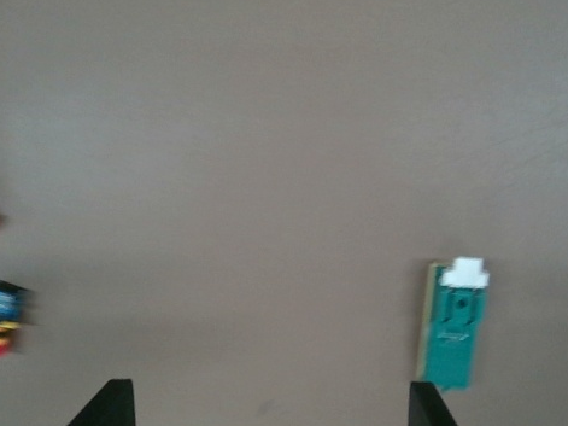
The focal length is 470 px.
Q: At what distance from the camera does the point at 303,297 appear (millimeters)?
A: approx. 485 millimeters
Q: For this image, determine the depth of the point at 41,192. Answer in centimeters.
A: approx. 50.6 centimeters
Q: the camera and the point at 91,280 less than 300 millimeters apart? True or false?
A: false
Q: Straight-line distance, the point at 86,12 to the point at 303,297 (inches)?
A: approx. 14.5 inches
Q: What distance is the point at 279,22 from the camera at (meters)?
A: approx. 0.475 meters
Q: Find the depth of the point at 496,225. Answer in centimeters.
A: approx. 46.3 centimeters
